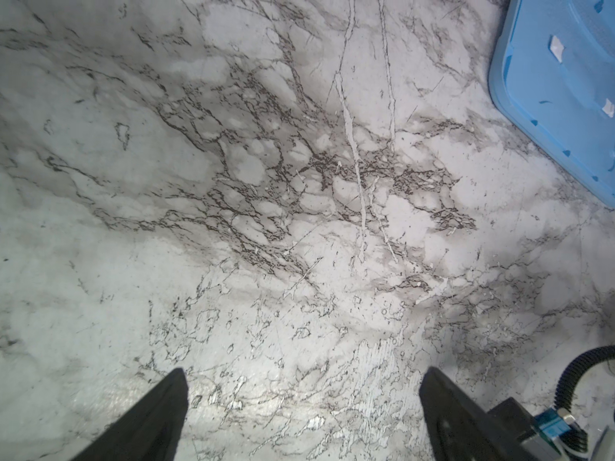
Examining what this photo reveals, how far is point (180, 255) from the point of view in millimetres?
180

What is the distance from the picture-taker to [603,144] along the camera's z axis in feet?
1.25

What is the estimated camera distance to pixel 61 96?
0.16 meters

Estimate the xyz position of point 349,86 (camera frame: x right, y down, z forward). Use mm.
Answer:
(37, -119, 233)

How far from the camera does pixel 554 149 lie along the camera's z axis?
1.094 feet

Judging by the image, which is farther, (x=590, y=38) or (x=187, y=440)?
(x=590, y=38)

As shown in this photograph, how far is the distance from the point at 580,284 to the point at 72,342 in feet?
1.89

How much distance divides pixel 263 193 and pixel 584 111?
1.514ft

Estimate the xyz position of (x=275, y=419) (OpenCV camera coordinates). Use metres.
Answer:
(-0.026, 0.143, 0.204)

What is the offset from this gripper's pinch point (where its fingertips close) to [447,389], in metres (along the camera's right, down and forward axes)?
(0.046, -0.007, -0.013)

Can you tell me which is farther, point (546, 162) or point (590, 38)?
point (590, 38)

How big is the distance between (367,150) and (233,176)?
123mm

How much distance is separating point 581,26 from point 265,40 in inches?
17.58

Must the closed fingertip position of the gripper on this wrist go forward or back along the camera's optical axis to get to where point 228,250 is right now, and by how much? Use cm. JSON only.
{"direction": "forward", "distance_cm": 9.9}

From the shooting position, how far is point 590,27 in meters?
0.37

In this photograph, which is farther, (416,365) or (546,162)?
(546,162)

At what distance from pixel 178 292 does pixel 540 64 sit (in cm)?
46.6

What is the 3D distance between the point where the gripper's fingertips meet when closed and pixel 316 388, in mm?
146

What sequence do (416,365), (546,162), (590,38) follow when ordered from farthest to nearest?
1. (590,38)
2. (546,162)
3. (416,365)

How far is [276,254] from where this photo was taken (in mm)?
206

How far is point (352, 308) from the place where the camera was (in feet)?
0.76

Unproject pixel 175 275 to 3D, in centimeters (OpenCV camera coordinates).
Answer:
(-9.3, 3.0, 17.9)

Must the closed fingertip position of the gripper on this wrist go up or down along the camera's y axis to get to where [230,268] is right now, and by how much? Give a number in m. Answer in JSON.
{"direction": "up", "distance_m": 0.026}

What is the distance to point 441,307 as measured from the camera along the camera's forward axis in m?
0.27

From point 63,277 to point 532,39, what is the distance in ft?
1.68

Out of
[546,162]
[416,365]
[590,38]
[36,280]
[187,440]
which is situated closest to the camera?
[36,280]

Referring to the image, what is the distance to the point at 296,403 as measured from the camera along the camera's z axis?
0.21 metres
